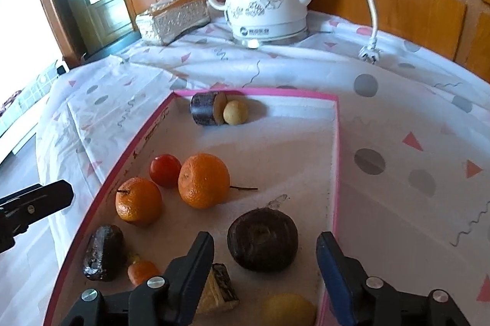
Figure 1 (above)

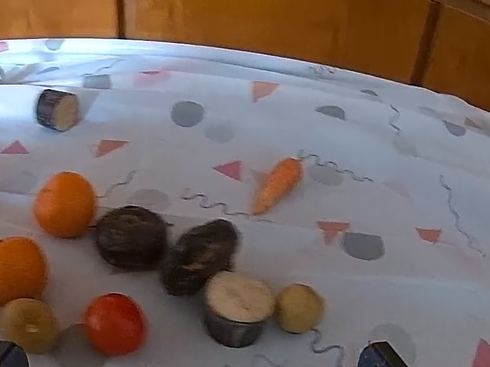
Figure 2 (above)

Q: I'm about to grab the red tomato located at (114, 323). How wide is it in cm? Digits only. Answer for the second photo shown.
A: 3.0
